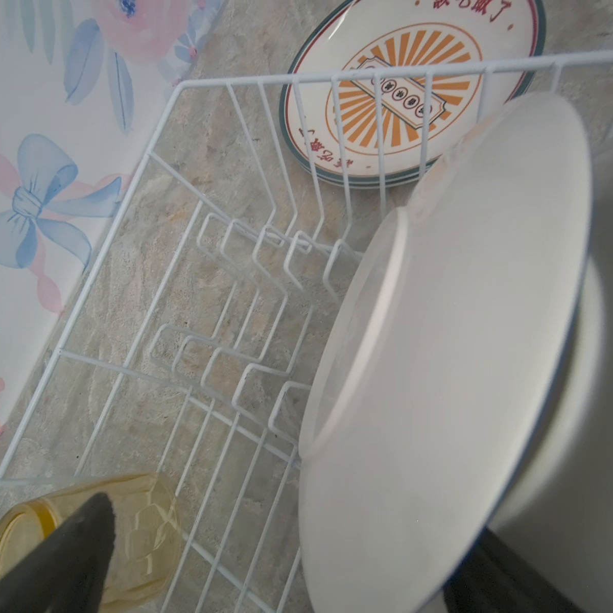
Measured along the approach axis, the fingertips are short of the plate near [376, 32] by 32.7 centimeters.
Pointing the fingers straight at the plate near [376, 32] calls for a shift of 10.1 centimeters right and 16.3 centimeters up.
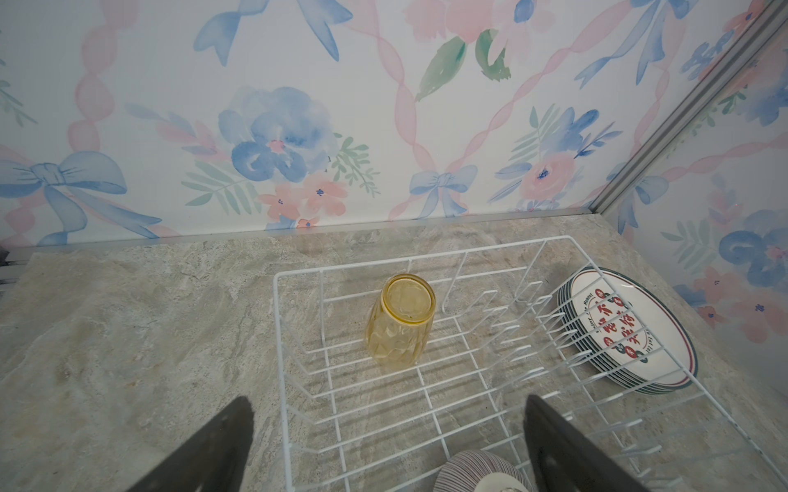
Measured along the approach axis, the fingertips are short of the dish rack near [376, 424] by 14.7 centimeters.
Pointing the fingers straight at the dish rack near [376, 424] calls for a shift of 1.1 centimeters left and 23.1 centimeters down.
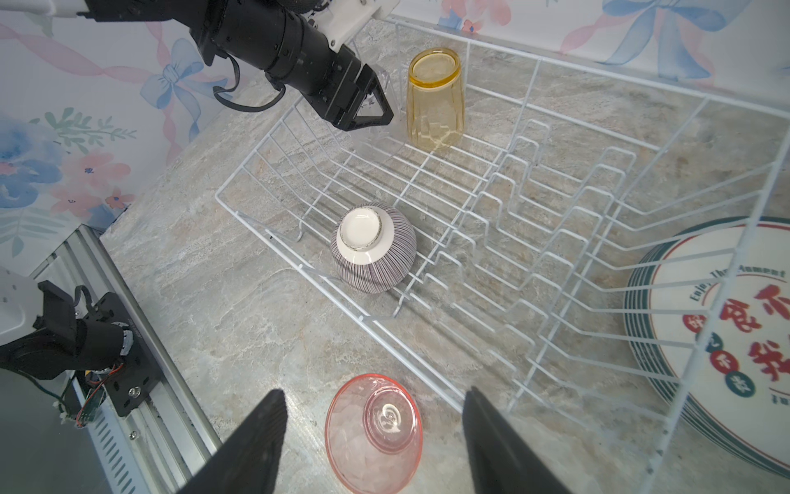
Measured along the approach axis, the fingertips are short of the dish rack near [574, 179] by 28.9 centimeters.
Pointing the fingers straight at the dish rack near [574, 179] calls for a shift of 26.2 centimeters right and 0.1 centimeters up.
